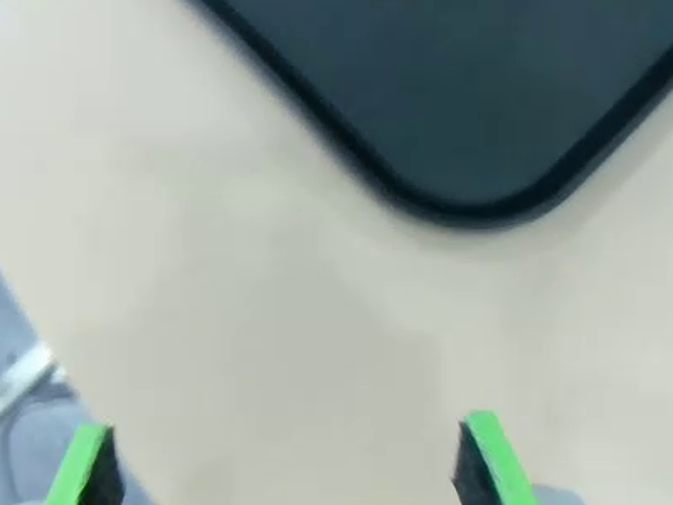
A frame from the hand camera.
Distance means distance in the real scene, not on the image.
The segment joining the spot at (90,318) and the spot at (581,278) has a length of 22.1 cm.
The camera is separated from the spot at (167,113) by 28.0 cm.
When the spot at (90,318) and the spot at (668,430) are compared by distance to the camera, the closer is the spot at (668,430).
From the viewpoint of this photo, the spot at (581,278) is 24.3 cm away.
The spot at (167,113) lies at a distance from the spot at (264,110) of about 4.9 cm.
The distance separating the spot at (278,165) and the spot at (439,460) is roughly 14.5 cm.
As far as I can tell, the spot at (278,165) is 26.8 cm from the camera.
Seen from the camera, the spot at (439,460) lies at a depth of 23.9 cm.
